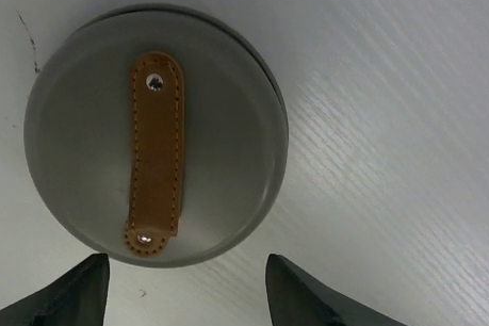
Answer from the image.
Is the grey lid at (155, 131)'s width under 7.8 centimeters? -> no
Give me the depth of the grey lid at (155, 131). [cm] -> 15.1 centimeters
